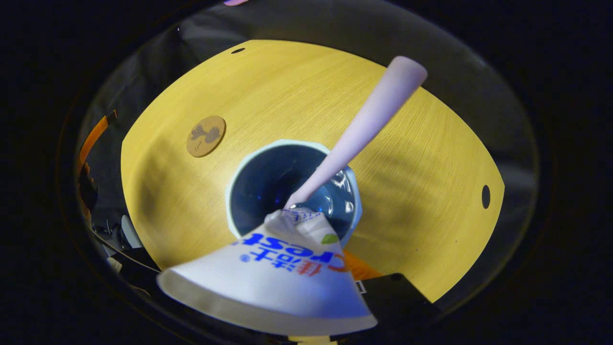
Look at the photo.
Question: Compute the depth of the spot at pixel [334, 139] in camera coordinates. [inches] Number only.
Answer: 7.8

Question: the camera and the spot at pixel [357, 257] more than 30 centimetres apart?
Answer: Nope

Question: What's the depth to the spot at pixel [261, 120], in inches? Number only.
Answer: 8.4

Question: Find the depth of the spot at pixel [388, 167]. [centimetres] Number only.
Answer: 18.3

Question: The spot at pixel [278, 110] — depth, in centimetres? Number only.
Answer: 21.6

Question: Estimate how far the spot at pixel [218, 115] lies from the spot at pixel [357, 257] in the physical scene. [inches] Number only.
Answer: 13.1

